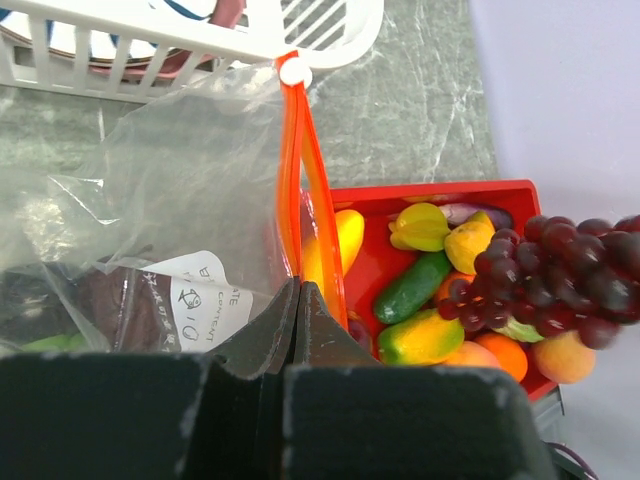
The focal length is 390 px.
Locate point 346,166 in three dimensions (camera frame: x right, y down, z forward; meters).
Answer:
(0.034, -0.093, 0.482)

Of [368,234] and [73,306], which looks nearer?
[73,306]

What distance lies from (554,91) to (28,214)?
0.719m

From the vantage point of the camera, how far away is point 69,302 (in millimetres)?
330

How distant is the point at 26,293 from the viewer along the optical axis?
31.4 cm

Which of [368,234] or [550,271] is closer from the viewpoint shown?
[550,271]

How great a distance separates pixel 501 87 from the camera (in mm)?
688

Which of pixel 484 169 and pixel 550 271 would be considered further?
pixel 484 169

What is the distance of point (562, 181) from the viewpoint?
62.4 cm

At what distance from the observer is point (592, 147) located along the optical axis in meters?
0.585

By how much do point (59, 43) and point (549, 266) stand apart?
35.5cm

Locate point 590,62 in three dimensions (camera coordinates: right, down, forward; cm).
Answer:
(40.3, -26.7, 57.4)

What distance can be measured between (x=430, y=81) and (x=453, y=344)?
394 millimetres

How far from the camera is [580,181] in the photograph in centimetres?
60.3

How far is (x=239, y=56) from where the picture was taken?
24.4 centimetres

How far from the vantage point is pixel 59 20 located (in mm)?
200

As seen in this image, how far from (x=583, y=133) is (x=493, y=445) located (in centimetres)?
71.1

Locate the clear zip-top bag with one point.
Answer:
(151,191)
